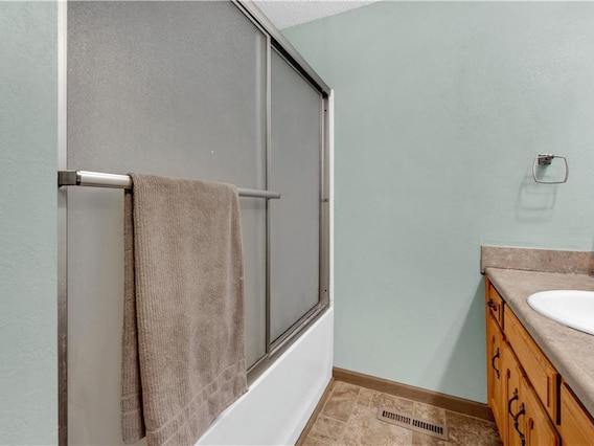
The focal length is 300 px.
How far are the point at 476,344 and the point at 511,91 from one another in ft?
4.36

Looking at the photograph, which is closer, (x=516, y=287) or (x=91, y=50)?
(x=91, y=50)

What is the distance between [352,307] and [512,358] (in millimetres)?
911

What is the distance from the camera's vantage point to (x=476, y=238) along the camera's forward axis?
156 cm

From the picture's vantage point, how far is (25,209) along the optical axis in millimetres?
398

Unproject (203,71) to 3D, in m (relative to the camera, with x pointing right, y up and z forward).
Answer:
(-0.28, 0.46, 0.89)

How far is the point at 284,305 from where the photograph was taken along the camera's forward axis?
1406mm

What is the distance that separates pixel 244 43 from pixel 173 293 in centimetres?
90

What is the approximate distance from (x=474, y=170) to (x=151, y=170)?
1.55 m

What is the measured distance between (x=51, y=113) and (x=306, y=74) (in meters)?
1.36

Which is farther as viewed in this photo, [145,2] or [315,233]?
[315,233]

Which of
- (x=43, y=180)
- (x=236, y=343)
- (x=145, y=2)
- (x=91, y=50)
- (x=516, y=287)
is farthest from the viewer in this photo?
(x=516, y=287)

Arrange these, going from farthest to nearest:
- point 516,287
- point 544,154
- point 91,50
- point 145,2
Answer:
point 544,154 > point 516,287 > point 145,2 > point 91,50

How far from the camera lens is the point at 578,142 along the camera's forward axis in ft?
4.51

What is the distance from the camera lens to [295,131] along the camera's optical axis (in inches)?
59.1

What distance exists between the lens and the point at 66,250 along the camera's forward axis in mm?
530

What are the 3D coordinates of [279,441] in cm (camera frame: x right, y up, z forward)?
(-7, -91, 124)

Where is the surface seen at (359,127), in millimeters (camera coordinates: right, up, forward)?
(383, 588, 1812)

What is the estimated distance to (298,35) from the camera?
6.54ft

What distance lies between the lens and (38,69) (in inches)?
16.4

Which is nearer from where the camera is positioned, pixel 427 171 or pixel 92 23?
pixel 92 23

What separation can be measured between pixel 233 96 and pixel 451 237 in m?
1.32

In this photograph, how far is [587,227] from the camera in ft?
4.51
